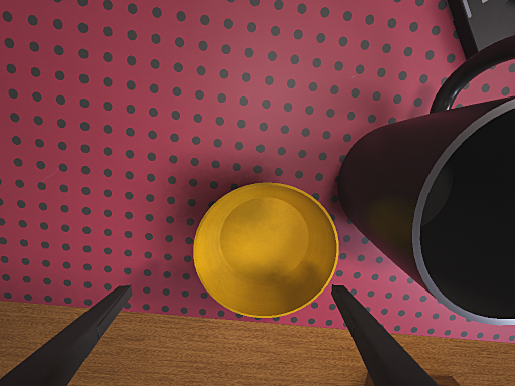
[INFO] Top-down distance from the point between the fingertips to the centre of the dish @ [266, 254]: 0.021 m
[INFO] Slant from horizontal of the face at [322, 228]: 60°
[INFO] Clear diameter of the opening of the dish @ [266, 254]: 0.088 m
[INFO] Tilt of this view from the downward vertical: 12°
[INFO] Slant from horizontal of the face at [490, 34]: 0°
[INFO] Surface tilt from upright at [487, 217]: 3°
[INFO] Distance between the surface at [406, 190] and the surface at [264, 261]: 0.110 m
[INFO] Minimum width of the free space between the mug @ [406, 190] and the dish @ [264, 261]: 0.013 m
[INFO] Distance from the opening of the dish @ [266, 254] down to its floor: 0.022 m
